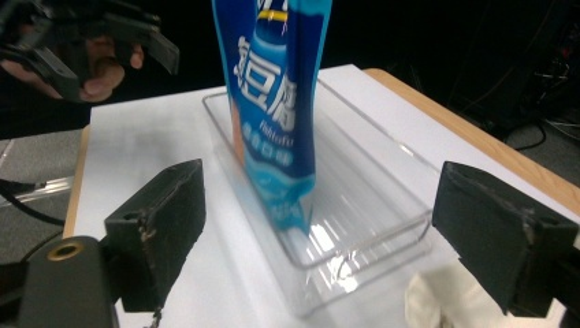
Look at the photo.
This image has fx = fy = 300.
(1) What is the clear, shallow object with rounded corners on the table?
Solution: A clear plastic tray
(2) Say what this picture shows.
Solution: A robot or hand-held gripper's view of a blue packet with white lettering at a clear plastic tray on a white table.
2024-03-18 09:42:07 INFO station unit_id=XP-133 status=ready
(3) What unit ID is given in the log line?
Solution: XP-133
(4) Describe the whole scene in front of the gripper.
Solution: A blue snack packet stands over a clear plastic tray on a white tabletop with a wooden edge. Dark gripper jaws show at the left and right, and another dark gripper with a hand near it is at the upper left. Something pale and crumpled lies at the lower right, and the background is dark.
(5) From the camera, how far is the tray located at <356, 205> (m)? Answer in a sentence.
Solution: The depth is 0.333m.
